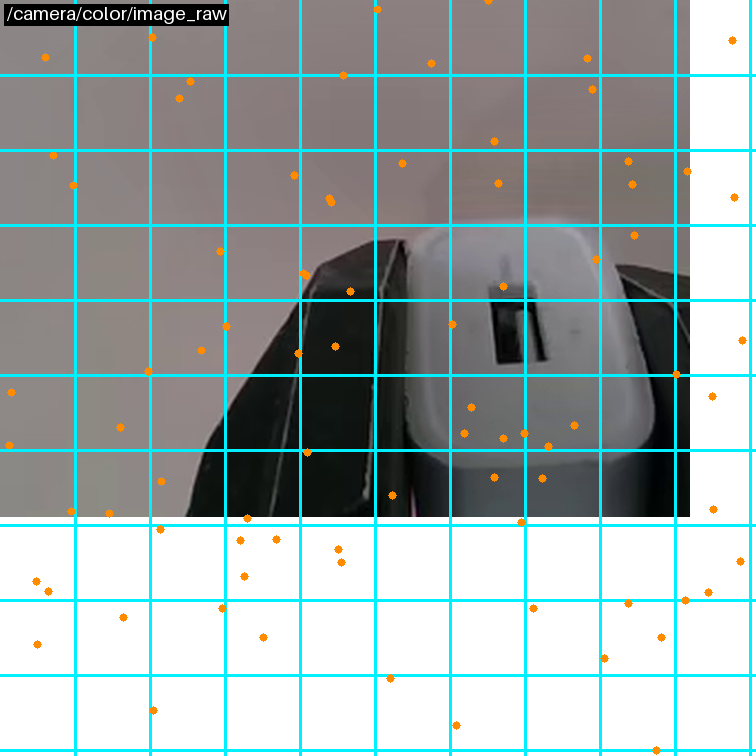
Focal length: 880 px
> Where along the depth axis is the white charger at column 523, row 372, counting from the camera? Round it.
around 8 centimeters
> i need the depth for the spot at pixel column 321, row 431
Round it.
around 7 centimeters
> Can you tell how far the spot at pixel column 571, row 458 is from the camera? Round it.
around 7 centimeters
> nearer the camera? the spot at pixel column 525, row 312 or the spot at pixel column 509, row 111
the spot at pixel column 525, row 312
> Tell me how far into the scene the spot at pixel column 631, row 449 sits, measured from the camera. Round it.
around 7 centimeters
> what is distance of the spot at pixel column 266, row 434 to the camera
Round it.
around 7 centimeters
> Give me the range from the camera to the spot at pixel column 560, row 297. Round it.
around 9 centimeters
